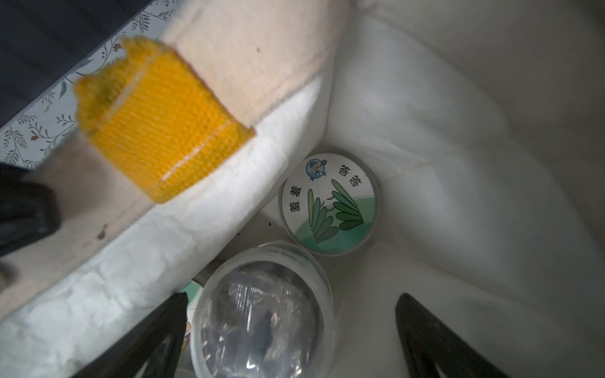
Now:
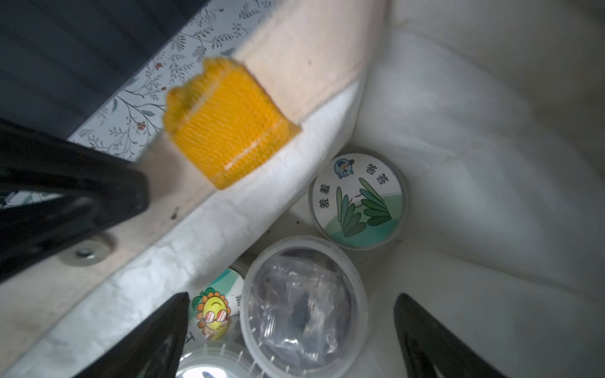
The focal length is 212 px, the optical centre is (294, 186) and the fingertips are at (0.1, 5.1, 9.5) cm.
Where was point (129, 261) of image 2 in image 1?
[40, 292]
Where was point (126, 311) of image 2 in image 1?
[39, 355]
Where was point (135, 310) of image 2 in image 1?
[51, 353]
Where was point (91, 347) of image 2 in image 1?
out of view
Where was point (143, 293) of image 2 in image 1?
[62, 331]
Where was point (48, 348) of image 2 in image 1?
out of view
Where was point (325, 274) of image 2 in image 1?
[290, 290]
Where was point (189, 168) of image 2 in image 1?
[118, 177]
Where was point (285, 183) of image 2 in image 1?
[238, 196]
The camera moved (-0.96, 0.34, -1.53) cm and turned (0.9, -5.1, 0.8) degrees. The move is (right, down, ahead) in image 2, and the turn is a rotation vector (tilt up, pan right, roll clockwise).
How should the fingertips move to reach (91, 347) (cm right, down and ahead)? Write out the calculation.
Same point in image 1: out of view, so can't triangulate
Depth: about 9.3 cm
Right of the camera: about -8.9 cm
Down from the camera: about 6.6 cm
From the fingertips = (right, down, depth) - fingertips = (-8.9, 6.6, 9.3) - (0.1, 5.1, 9.5) = (-9.0, 1.5, -0.2) cm
Would closing now pinch that exact spot? no
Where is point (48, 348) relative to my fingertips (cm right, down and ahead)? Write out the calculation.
Same point in image 1: out of view, so can't triangulate
Depth: about 8.7 cm
Right of the camera: about -10.1 cm
Down from the camera: about 6.2 cm
From the fingertips = (right, down, depth) - fingertips = (-10.1, 6.2, 8.7) - (0.1, 5.1, 9.5) = (-10.2, 1.1, -0.8) cm
Would closing now pinch that exact spot? no
